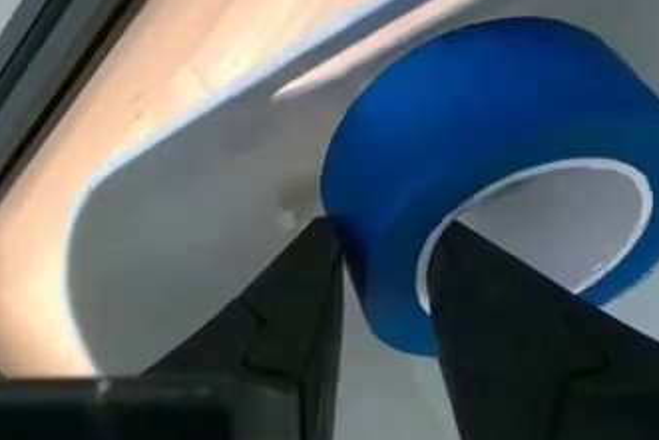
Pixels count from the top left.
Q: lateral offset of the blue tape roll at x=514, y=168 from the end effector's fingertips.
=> Roughly 0.7 inches right for the blue tape roll at x=514, y=168.
